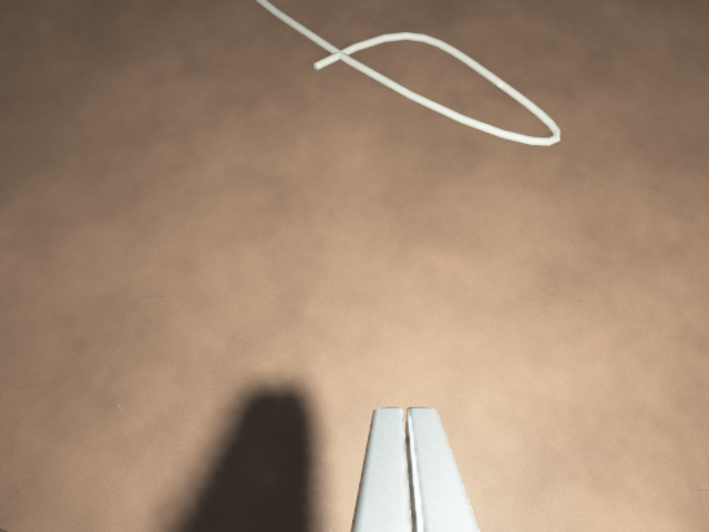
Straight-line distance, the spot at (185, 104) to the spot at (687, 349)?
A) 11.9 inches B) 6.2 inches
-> A
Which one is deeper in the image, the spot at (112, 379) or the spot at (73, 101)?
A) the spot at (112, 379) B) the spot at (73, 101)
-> B
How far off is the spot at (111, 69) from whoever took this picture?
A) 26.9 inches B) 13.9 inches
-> B
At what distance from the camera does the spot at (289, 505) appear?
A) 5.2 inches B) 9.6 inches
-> B
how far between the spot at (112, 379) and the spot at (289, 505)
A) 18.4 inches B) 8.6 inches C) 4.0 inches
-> C
